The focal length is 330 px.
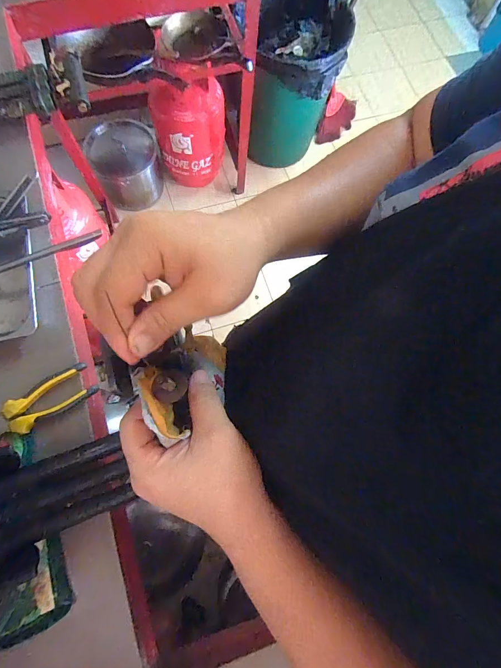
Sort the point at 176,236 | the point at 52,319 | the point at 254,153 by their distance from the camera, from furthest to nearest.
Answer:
the point at 254,153, the point at 52,319, the point at 176,236

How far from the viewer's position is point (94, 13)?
2.711ft

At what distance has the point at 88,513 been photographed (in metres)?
0.442

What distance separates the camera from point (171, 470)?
0.760 ft

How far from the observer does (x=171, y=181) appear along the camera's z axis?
1.609m

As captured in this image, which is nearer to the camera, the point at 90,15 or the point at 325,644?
the point at 325,644

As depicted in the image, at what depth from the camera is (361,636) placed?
21.6 cm

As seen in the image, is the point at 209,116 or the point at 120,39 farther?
the point at 209,116

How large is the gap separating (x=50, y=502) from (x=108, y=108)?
68.29 inches

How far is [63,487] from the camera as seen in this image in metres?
0.448

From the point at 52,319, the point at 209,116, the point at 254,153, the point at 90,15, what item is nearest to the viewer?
the point at 52,319

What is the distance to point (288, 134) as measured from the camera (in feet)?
5.523

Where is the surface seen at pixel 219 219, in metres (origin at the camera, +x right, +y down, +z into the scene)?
(-0.022, -0.078, 0.219)

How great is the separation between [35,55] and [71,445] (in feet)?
3.815

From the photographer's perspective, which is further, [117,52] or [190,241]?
[117,52]

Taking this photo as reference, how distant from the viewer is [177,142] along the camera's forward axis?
134.5 centimetres

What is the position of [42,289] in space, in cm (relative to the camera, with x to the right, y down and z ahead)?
(-36.6, -8.0, 55.9)

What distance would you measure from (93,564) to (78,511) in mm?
101

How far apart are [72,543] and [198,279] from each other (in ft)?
1.618

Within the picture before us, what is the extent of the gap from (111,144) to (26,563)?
1558 mm

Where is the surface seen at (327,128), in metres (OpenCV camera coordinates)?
(0.415, -1.133, 1.785)

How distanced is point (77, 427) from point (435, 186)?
550 millimetres

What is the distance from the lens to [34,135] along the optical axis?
625mm
